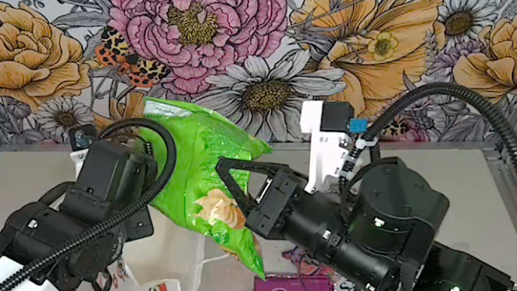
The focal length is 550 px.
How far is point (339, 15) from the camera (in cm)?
102.5
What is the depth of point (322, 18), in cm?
102.9
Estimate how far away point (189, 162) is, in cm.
59.6
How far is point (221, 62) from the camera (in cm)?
109.9
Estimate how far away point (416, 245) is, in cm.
43.6
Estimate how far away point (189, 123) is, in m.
0.609
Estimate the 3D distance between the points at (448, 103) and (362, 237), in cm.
86.4
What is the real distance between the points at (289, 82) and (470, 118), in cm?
43.6
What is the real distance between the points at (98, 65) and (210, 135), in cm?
60.1
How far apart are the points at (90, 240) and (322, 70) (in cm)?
78.2
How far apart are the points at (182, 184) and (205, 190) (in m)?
0.028
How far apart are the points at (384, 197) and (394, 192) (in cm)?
1.0
